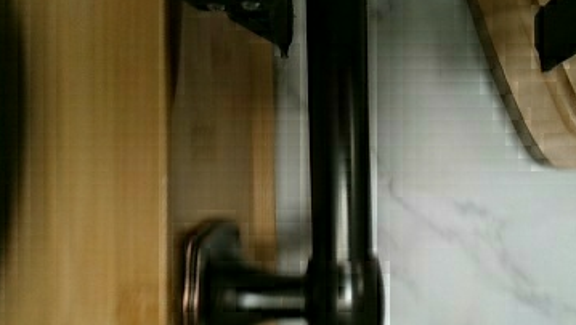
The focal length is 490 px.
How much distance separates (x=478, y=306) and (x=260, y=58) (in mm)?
164

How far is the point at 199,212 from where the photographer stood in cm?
16.8

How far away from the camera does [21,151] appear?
5.75 inches

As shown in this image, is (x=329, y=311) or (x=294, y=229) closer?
(x=329, y=311)

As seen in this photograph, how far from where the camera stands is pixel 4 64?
0.147 metres

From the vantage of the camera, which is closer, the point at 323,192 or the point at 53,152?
the point at 53,152

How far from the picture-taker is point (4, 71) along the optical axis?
14.7 centimetres

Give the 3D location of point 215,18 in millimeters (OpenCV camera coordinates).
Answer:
(-27, -54, 187)

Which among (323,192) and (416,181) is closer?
(323,192)

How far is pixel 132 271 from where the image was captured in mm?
139

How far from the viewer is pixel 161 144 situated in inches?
5.44

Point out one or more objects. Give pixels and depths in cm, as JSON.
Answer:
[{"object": "long black bar handle", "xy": [336, 151], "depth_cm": 16.8}]

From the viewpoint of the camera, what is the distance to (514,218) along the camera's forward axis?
239 mm

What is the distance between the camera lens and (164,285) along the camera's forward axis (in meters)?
0.137

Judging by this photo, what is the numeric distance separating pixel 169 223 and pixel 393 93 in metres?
0.152

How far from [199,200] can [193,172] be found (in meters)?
0.012

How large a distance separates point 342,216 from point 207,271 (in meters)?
0.048

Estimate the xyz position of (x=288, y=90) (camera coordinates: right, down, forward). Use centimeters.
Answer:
(0.0, -3.8, 26.2)
